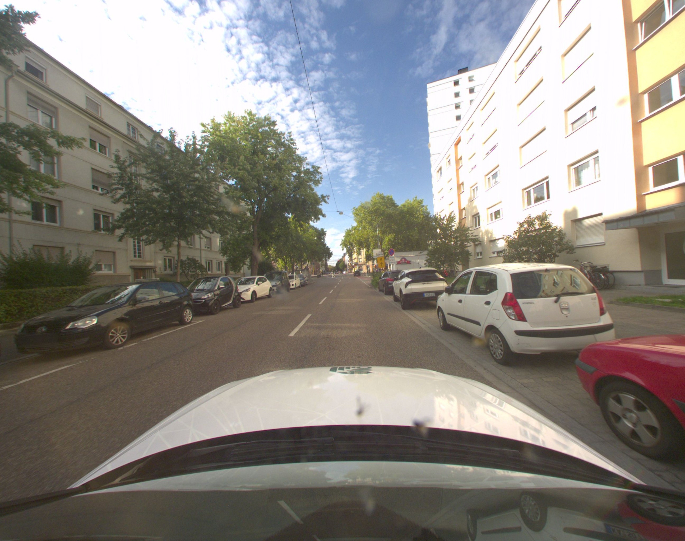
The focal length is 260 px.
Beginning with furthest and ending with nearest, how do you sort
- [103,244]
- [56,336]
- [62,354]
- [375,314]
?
[103,244] → [375,314] → [62,354] → [56,336]

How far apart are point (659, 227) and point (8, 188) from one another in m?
19.7

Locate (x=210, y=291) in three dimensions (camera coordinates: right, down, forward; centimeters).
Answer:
(-541, 88, 1015)

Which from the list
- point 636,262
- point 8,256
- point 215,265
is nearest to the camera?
point 636,262

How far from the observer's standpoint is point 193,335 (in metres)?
6.53

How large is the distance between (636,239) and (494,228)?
1097cm

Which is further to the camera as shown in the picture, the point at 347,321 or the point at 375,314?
the point at 375,314

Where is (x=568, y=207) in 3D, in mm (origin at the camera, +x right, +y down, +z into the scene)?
(11250, -3094, 13064)

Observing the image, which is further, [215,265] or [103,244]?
[215,265]

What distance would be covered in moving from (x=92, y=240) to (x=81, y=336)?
19.1 m

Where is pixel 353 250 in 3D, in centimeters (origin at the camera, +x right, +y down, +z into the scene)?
(151, -475, 6588)

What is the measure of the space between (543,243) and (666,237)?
377cm

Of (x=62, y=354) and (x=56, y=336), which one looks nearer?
(x=56, y=336)

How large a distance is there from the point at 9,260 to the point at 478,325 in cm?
2272

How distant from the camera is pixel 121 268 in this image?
2075cm

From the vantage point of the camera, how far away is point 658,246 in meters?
9.71

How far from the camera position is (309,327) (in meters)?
7.07

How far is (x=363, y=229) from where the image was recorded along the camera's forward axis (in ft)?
196

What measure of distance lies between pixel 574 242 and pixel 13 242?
2978cm

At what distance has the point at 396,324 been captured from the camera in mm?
7323

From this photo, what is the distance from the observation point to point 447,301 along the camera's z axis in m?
5.91

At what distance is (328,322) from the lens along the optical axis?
25.2ft

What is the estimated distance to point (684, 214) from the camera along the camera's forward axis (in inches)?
304
